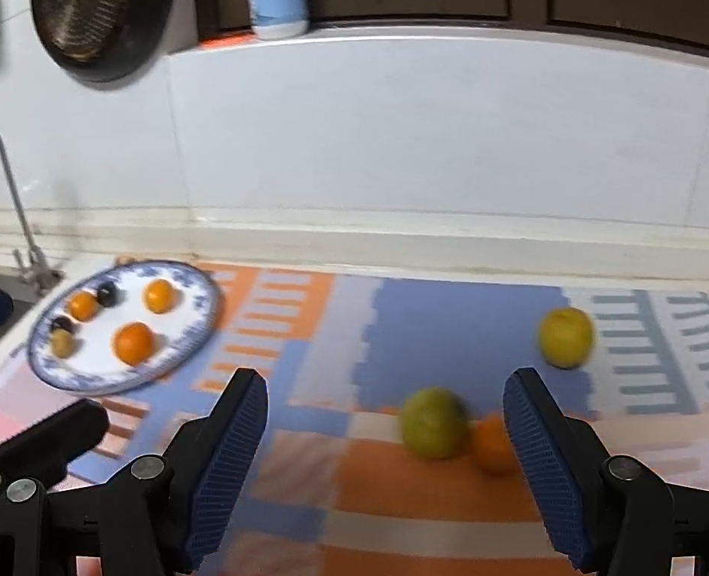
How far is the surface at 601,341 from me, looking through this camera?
Roughly 377 mm.
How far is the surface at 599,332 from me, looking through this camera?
Roughly 389 mm.
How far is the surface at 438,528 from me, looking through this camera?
Roughly 254 mm.
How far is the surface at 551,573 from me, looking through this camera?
Roughly 216 mm.
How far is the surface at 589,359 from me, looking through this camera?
Roughly 361 mm.
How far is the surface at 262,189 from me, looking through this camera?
Roughly 505 mm.
